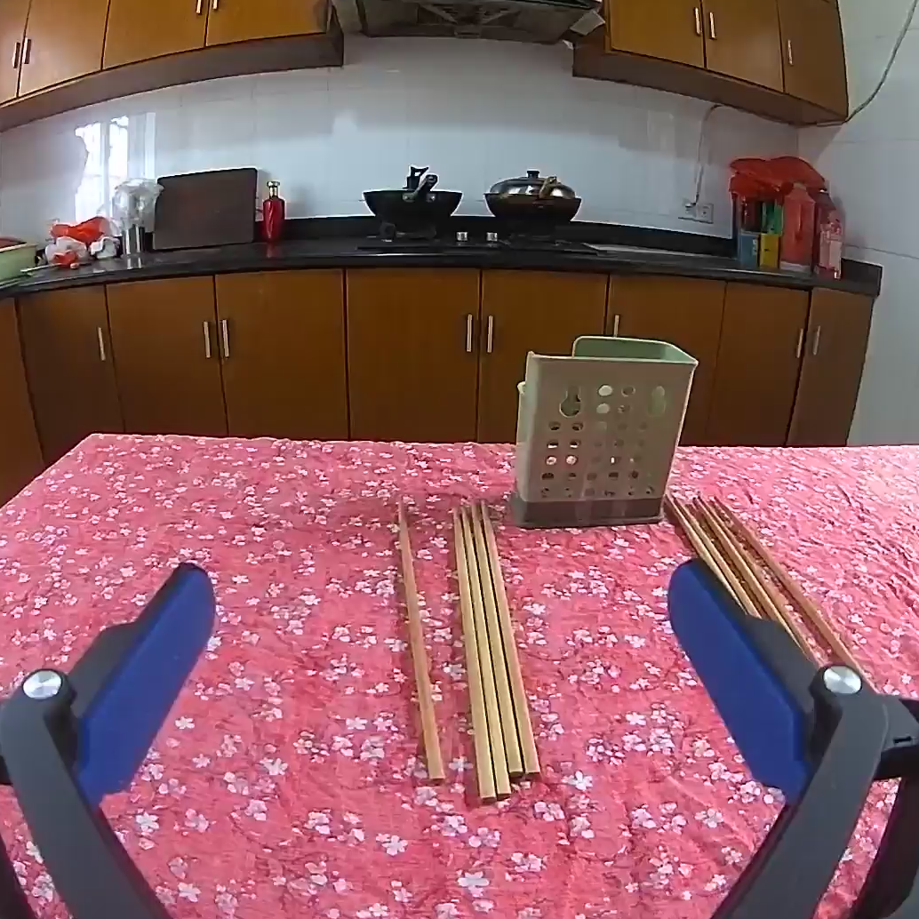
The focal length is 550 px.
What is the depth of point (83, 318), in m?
1.435
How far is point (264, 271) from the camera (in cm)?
144.3
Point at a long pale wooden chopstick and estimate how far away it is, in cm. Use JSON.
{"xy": [404, 544], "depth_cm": 40.3}
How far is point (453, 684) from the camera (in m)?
0.277
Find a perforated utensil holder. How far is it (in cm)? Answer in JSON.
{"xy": [603, 411], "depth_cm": 40.1}
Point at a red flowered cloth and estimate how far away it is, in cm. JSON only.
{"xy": [286, 821], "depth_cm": 18.6}
